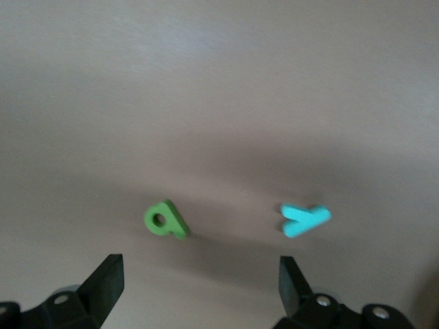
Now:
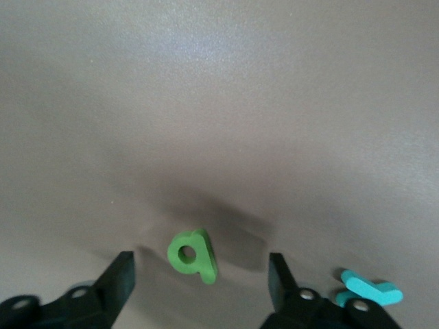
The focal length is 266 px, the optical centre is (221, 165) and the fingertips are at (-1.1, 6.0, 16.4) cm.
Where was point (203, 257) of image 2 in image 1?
[171, 220]
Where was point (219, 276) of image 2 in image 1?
[189, 231]
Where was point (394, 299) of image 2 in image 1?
[323, 217]
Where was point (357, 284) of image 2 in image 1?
[293, 213]
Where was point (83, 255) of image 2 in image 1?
[79, 232]
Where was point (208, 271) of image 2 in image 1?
[179, 229]
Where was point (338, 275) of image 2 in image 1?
[278, 209]
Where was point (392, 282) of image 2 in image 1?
[322, 204]
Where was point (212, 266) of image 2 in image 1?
[181, 225]
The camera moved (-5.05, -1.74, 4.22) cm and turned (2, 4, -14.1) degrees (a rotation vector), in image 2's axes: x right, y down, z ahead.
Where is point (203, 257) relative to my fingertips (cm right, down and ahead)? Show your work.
Same point in image 1: (171, 220)
Lens distortion: small
Without the rotation = (171, 220) rotated by (-2, -4, 14.1) degrees = (138, 214)
Disparity in x = 138 − 203 = -65 px
Pixels from centre = 138 − 221 = -83 px
Depth = (focal length × move right − pixels from centre × move ahead) / disparity = (266 × (-5.05) − (-83) × 4.22) / (-65) = (-1343.3 − (-350.26)) / (-65) = -993.04 / (-65) = 15.3 cm
Right of the camera = (x − centre x) × depth / focal length = (203 − 221) × 15.3 / 266 = -1.0 cm
Down from the camera = (y − centre y) × depth / focal length = (257 − 165) × 15.3 / 266 = 5.3 cm
From the fingertips = (right, down, depth) − fingertips = (-1.0, 5.3, 15.3) − (-1.1, 6.0, 16.4) = (0.1, -0.7, -1.1) cm
Between the fingers? yes
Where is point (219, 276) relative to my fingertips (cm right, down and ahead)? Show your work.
Same point in image 1: (189, 231)
Lens distortion: small
Without the rotation = (189, 231) rotated by (-2, -4, 14.1) degrees = (153, 229)
Disparity in x = 153 − 219 = -66 px
Pixels from centre = 153 − 221 = -68 px
Depth = (focal length × move right − pixels from centre × move ahead) / disparity = (266 × (-5.05) − (-68) × 4.22) / (-66) = (-1343.3 − (-286.96)) / (-66) = -1056.34 / (-66) = 16.0 cm
Right of the camera = (x − centre x) × depth / focal length = (219 − 221) × 16.0 / 266 = -0.1 cm
Down from the camera = (y − centre y) × depth / focal length = (276 − 165) × 16.0 / 266 = 6.7 cm
From the fingertips = (right, down, depth) − fingertips = (-0.1, 6.7, 16.0) − (-1.1, 6.0, 16.4) = (1.0, 0.7, -0.4) cm
Between the fingers? yes
